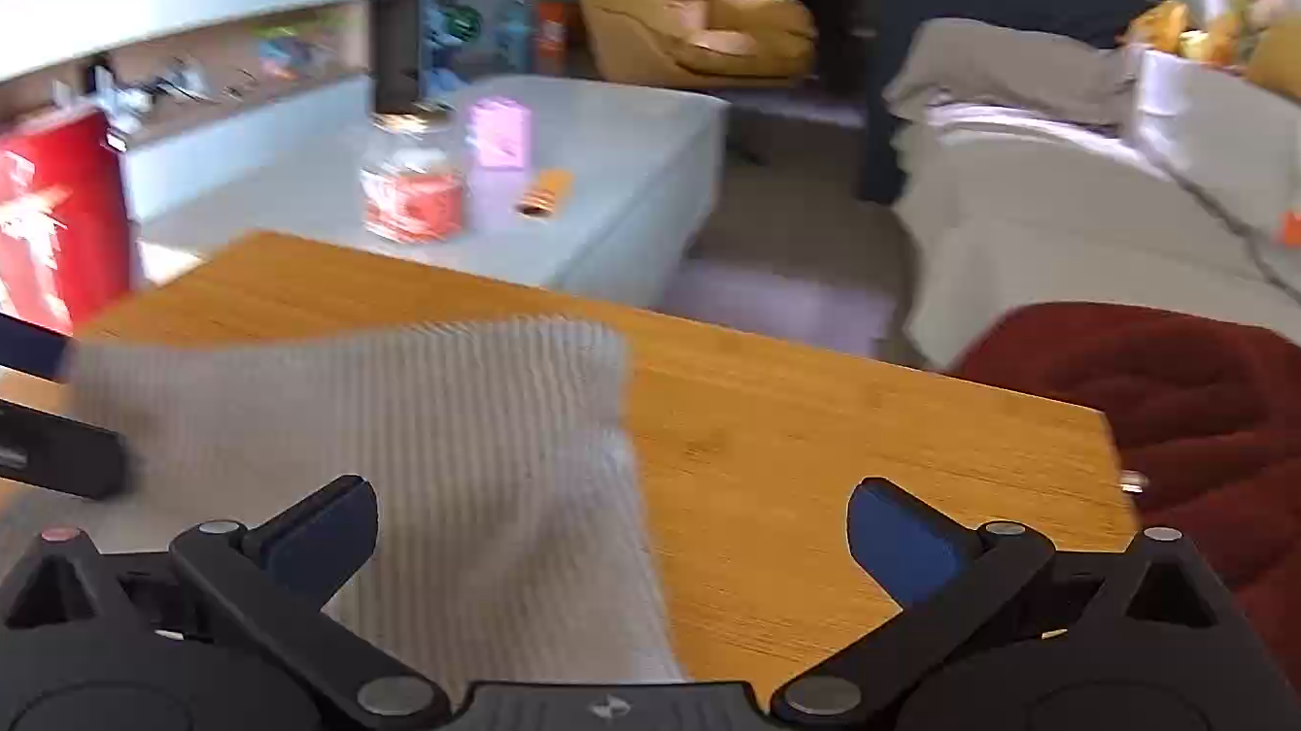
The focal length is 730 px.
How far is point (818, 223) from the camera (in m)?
2.015
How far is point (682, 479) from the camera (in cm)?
28.5
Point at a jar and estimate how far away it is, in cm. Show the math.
Position in the image: (415, 172)
Endpoints: (412, 107), (412, 243)
Size in the image = 243 - 107 = 136 px
Physical size ≈ 14.6 cm
Distance = focal length · physical size / size in the image = 730 · 14.6 / 136 = 78.4 cm
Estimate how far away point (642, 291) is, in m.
1.096
